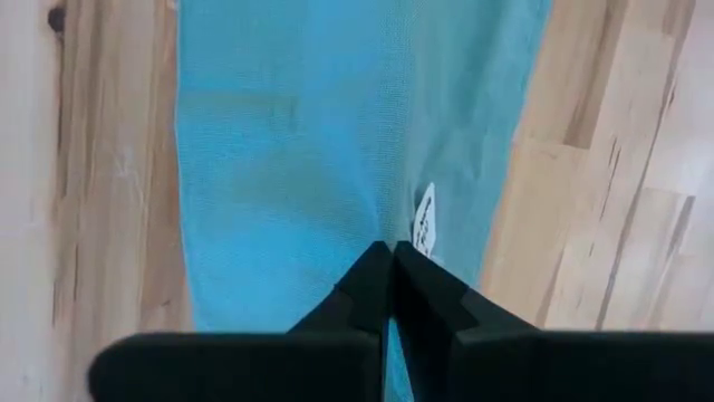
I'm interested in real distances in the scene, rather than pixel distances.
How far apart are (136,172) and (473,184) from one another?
0.521 feet

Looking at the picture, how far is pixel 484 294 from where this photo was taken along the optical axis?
20.4cm

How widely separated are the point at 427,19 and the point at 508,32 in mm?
48

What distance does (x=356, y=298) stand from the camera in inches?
2.72

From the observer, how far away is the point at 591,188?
0.207 m

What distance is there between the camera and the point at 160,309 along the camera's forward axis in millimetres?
166

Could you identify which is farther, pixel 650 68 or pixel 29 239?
pixel 650 68

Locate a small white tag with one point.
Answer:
[424,221]

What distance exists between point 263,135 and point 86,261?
0.311 ft

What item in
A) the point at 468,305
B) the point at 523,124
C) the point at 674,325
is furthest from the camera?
the point at 674,325

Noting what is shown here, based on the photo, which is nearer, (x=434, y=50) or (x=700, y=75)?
(x=434, y=50)

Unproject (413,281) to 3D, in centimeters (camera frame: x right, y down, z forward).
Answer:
(1.3, 1.8, 7.9)

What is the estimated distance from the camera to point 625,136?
0.673 feet

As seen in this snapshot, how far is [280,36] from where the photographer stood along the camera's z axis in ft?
0.482

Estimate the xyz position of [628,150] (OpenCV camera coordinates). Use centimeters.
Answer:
(15.9, -3.0, 20.7)

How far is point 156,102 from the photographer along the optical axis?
151mm

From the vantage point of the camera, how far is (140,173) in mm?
154

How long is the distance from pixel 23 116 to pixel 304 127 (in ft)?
0.360
